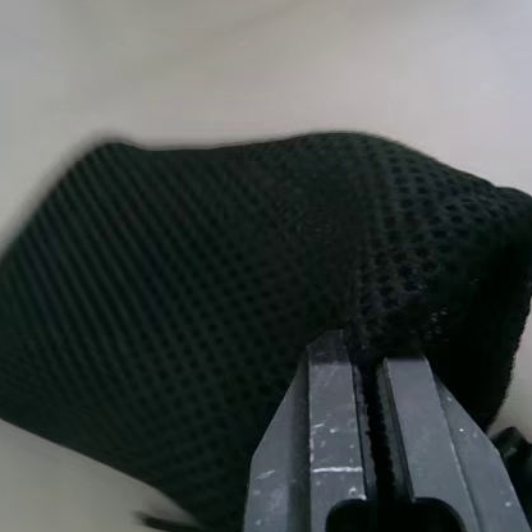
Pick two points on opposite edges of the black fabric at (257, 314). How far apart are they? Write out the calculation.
Real size ≈ 9.5 cm
Opposite edges: (162, 490), (356, 134)
Size in pixels = √((356 − 162)² + (490 − 134)²) = 405 px
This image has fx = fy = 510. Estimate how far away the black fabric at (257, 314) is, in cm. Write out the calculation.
Distance = focal length × real size / size in pixels = 510 × 9.5 / 405 = 12.0 cm
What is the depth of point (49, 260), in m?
0.14
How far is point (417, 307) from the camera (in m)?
0.08
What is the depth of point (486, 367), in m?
0.10
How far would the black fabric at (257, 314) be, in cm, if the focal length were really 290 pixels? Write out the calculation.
Distance = focal length × real size / size in pixels = 290 × 9.5 / 405 = 6.8 cm
